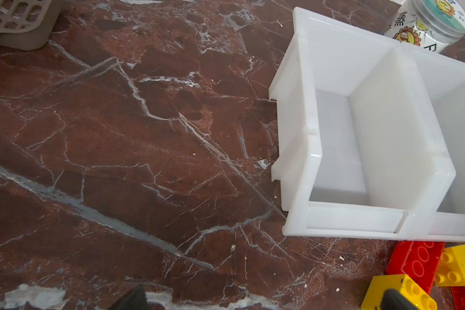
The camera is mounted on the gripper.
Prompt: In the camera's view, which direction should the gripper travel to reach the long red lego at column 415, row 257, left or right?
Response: Right

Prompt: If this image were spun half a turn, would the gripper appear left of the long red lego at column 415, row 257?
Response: No

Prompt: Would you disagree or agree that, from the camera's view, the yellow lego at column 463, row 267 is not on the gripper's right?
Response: Disagree

